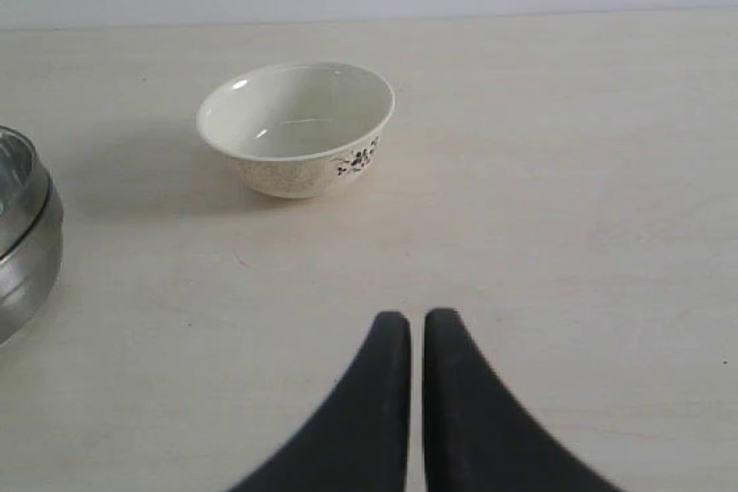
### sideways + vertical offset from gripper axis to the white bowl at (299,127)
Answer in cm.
left 8.3cm, then down 5.5cm

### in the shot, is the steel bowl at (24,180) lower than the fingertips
no

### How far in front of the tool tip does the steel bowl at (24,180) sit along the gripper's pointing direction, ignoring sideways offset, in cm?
21.0cm

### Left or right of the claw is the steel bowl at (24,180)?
left

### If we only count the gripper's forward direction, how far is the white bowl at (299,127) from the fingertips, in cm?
35.7cm

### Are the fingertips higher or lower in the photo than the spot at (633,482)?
higher

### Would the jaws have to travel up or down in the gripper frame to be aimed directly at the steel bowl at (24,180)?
down

